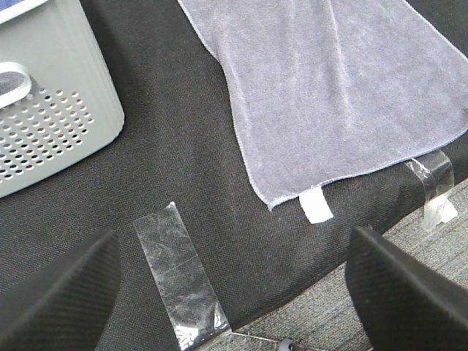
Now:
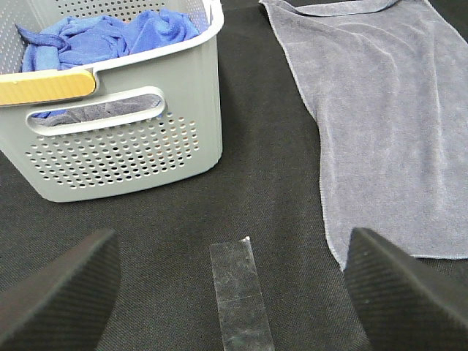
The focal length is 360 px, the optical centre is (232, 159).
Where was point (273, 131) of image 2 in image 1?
[176, 81]
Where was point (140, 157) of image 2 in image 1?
[24, 146]
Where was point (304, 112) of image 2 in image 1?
[205, 54]
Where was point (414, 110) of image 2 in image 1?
[312, 31]
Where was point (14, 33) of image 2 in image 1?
out of view
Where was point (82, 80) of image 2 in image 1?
out of view
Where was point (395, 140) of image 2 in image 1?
[299, 67]
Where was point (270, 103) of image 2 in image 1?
[166, 50]
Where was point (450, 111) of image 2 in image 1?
[345, 26]
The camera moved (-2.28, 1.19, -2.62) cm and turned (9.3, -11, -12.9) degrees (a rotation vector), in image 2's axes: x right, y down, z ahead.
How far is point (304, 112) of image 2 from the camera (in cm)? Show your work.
In image 1: (205, 54)
Lens distortion: small
Corrected for the turn = (205, 54) rotated by (-9.3, 11, 12.9) degrees = (291, 118)
Disparity in x = 291 - 304 = -13 px
Pixels from centre = 291 - 232 = 59 px
Depth = (focal length * move right - pixels from centre * move ahead) / disparity = (360 * (-2.28) - 59 * (-2.62)) / (-13) = (-820.8 - (-154.58)) / (-13) = -666.22 / (-13) = 51.2 cm
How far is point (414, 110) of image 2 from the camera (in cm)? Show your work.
In image 1: (312, 31)
Lens distortion: small
Corrected for the turn = (312, 31) rotated by (-9.3, 11, 12.9) degrees = (405, 116)
Disparity in x = 405 - 414 = -9 px, too small to triangulate
Estimated depth: about 49.5 cm
